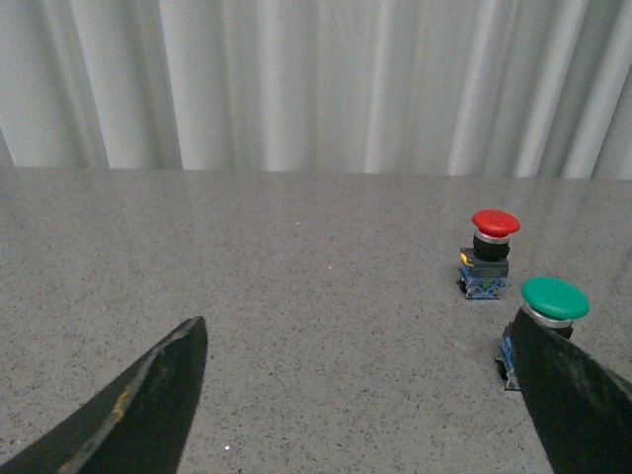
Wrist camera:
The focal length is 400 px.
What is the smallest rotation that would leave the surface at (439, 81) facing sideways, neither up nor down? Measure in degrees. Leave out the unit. 1
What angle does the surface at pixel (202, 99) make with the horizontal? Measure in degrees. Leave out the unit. 90
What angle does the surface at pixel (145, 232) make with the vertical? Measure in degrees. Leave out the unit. 90
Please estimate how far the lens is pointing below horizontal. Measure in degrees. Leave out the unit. 28
